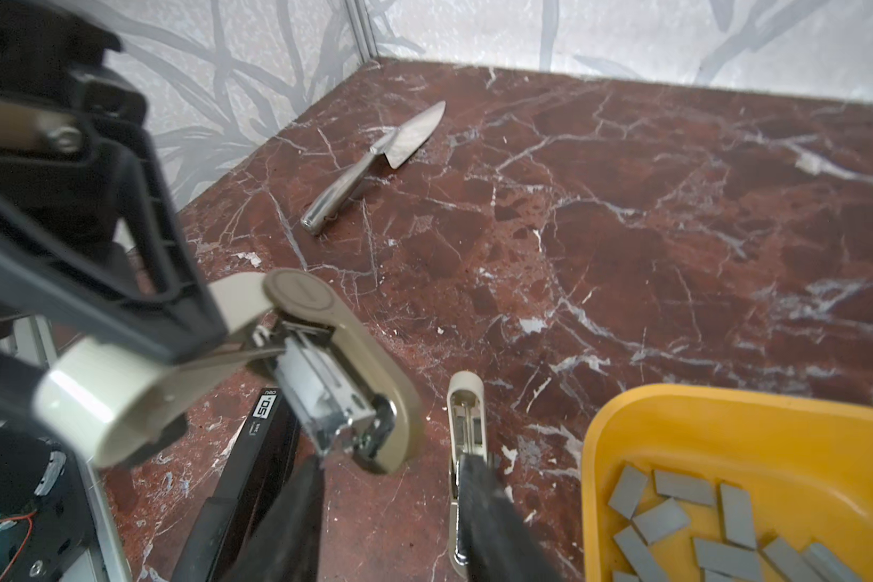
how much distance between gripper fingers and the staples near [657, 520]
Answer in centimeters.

It's 21.3 cm.

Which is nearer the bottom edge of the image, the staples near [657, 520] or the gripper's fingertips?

The staples near [657, 520] is nearer the bottom of the image than the gripper's fingertips.

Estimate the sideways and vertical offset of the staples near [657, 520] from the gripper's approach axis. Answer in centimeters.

Move 15.8 cm right and 13.0 cm down.

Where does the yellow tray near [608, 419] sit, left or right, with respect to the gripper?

Pretty sure it's right.

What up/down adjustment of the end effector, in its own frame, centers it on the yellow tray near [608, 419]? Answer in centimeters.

Go 7.0 cm down.

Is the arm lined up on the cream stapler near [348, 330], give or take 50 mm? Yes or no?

Yes

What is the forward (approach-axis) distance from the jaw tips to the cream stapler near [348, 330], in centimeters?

Looks like 3.4 cm.

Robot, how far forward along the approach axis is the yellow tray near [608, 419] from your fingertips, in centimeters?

I'd say 7.6 cm.

